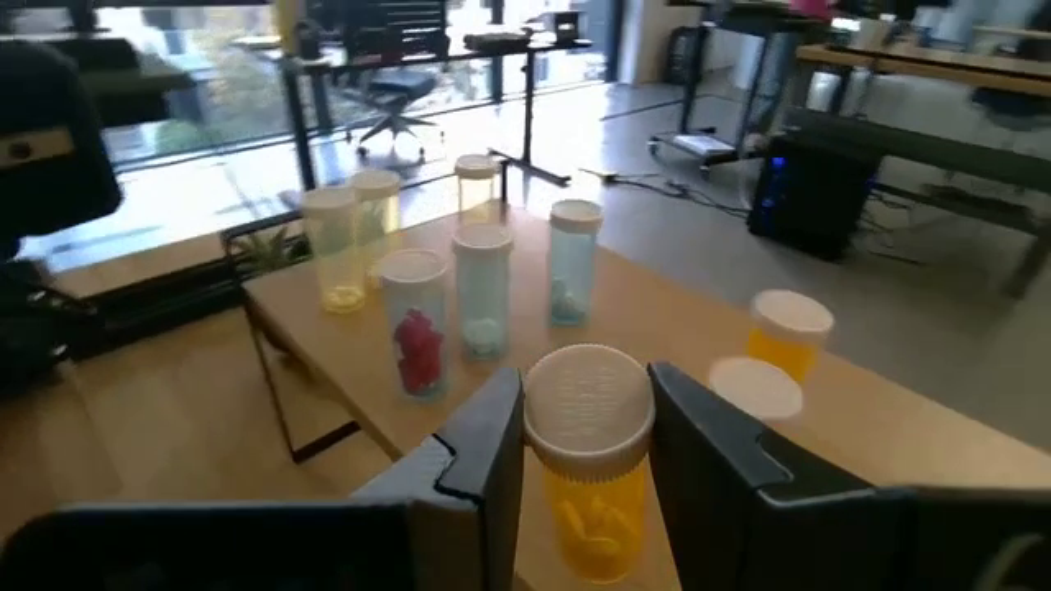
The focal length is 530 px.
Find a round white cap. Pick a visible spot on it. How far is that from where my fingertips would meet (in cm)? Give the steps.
Where the fingertips would meet: at (588, 386), depth ≈ 10.9 cm
Round white cap: at (575, 212), depth ≈ 25.2 cm
Forward = object depth - fingertip depth = 25.2 - 10.9 = 14.3 cm
Right of the fingertips ≈ 0.8 cm
Down from the fingertips ≈ -5.8 cm
Total distance = √(forward² + right² + down²) = √(14.3² + 0.8² + (-5.8)²) = 15.5 cm
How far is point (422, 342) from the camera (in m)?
0.21
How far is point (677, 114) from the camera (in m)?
4.36
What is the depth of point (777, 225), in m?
2.56
